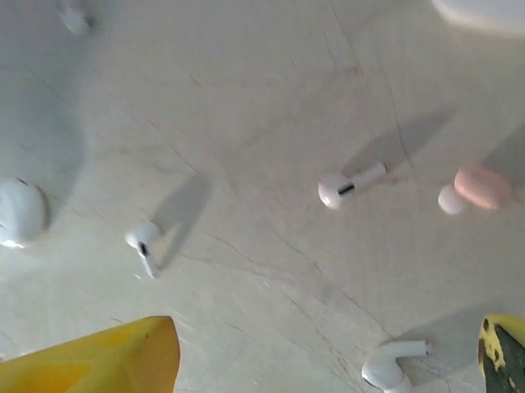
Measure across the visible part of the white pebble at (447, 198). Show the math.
True size ≈ 1.1 cm
Opposite edges: (440, 191), (460, 211)
Apparent size = √((460 - 440)² + (211 - 191)²) = 28 px
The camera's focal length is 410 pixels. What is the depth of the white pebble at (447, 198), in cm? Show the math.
Distance from the camera = focal length × true size / apparent size = 410 × 1.1 / 28 = 16.1 cm
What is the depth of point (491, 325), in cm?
8.6
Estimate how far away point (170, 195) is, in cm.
24.3
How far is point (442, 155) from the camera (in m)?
0.175
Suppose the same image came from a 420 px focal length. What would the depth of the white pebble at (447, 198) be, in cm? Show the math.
Distance from the camera = focal length × true size / apparent size = 420 × 1.1 / 28 = 16.5 cm
